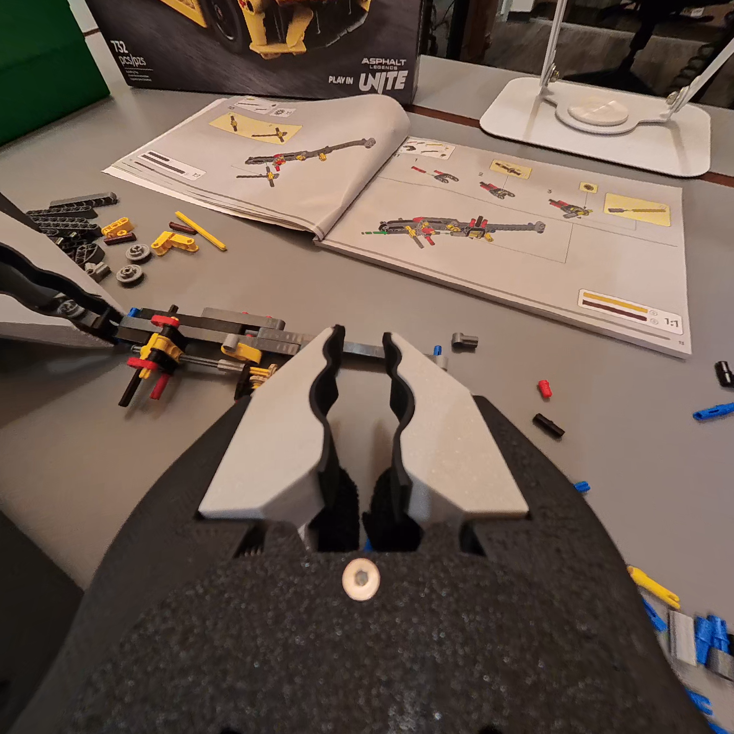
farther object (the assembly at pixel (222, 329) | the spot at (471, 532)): the assembly at pixel (222, 329)
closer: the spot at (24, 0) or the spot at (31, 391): the spot at (31, 391)
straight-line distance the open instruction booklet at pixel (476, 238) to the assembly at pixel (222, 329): 8.2 in
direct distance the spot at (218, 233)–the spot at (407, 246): 6.4 in
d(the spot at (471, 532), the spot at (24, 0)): 23.5 in
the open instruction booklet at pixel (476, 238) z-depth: 9.9 in
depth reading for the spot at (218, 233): 10.5 in
